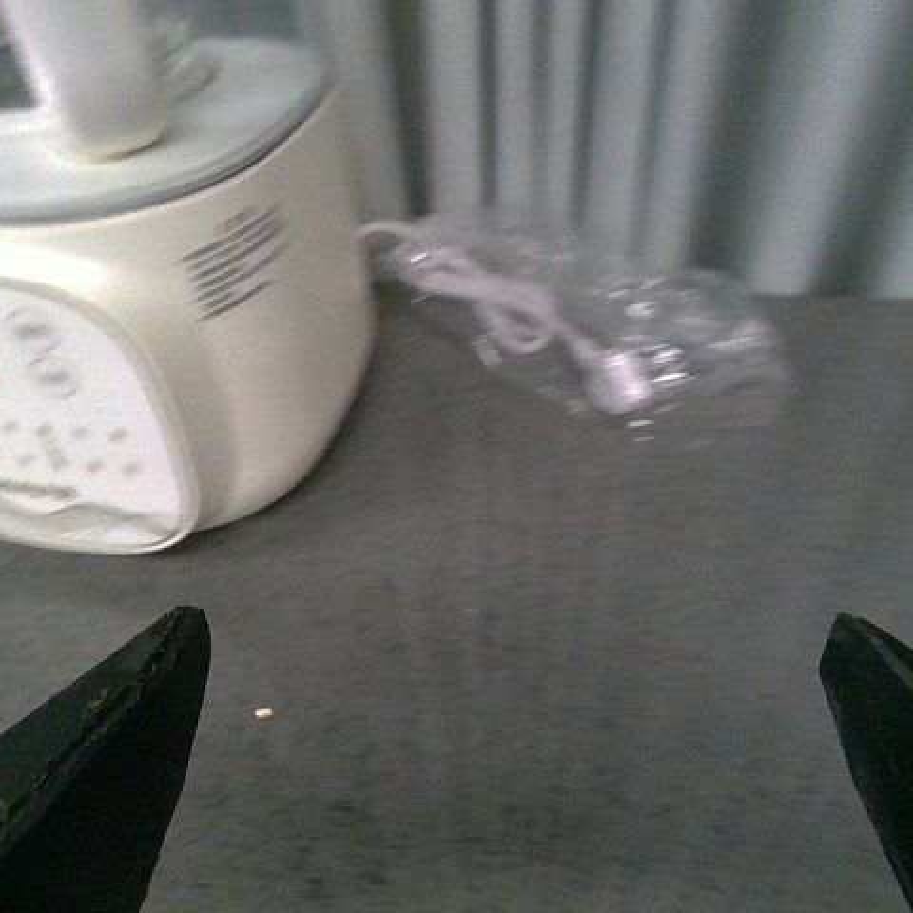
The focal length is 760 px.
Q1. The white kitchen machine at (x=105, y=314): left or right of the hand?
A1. Left.

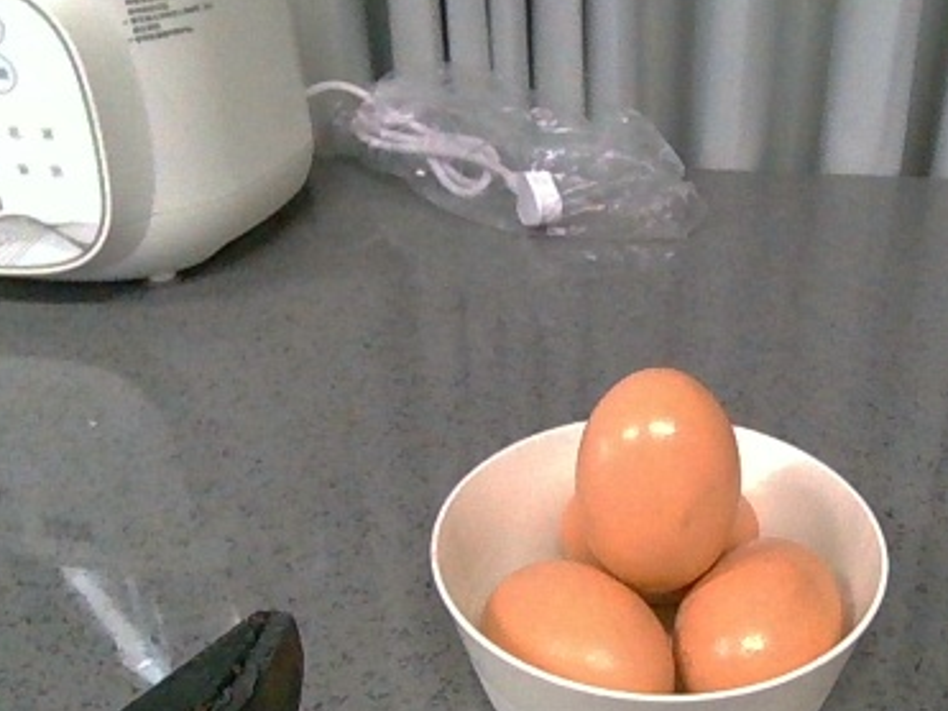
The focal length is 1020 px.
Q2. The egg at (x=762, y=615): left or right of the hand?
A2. Right.

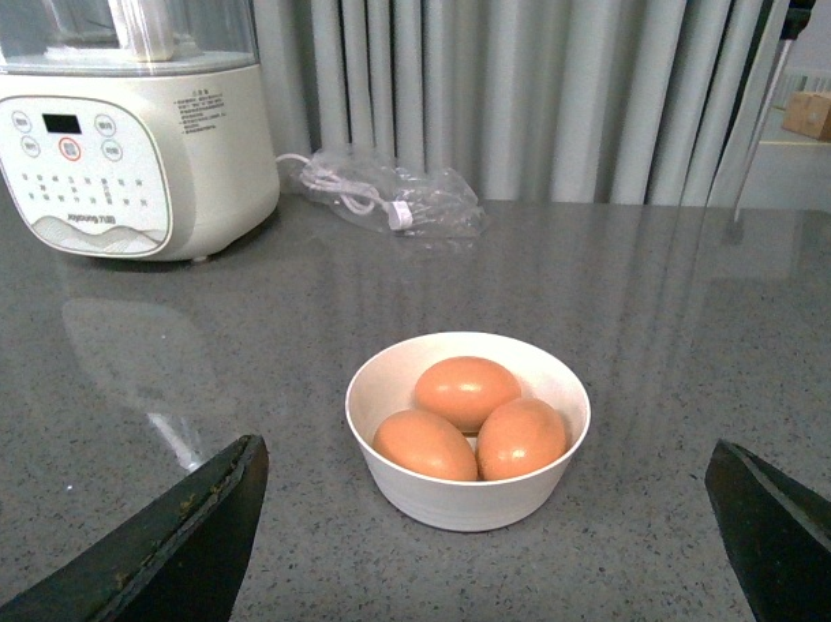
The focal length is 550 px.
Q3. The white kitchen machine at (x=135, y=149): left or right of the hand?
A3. Left.

